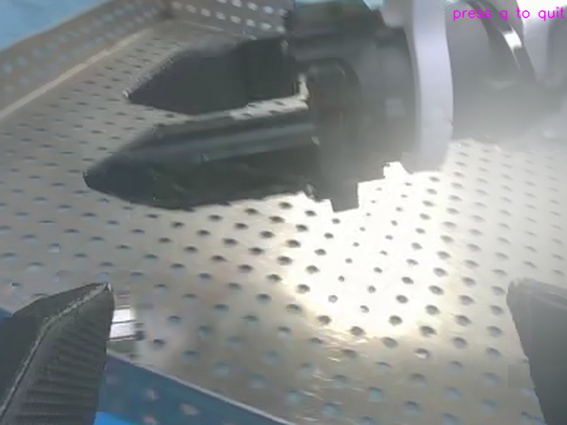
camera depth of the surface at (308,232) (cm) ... 31.4
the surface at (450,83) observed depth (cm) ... 19.1
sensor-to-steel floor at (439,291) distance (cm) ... 29.2
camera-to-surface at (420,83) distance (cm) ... 18.9
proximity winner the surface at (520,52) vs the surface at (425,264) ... surface at (520,52)
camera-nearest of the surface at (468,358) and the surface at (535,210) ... surface at (468,358)
